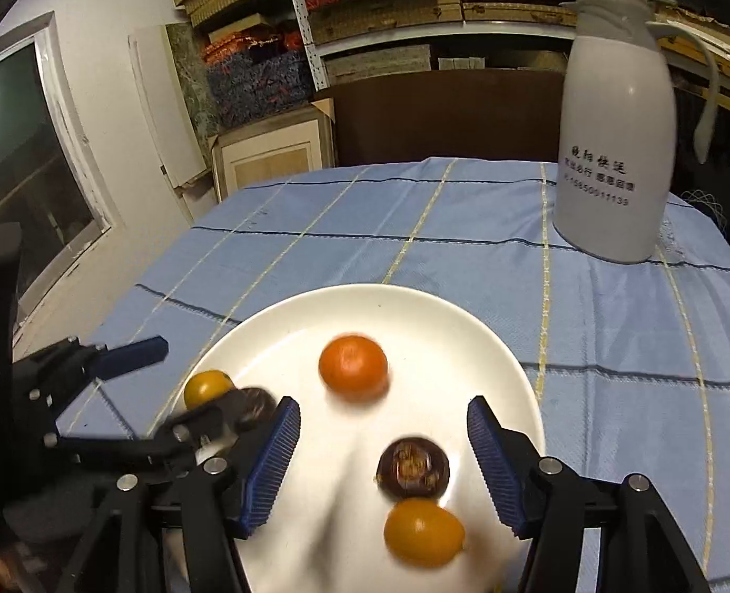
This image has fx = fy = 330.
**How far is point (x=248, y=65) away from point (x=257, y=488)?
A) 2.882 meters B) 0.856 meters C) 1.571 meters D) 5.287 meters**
C

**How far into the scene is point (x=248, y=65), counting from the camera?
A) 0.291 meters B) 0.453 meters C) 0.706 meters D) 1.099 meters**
D

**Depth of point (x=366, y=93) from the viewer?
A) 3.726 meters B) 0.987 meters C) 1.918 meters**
B

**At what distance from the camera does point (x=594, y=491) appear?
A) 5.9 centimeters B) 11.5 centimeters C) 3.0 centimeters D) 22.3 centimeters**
A

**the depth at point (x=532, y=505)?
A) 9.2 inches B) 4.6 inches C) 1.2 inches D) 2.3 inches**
D

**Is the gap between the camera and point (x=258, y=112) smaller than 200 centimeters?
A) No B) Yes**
B

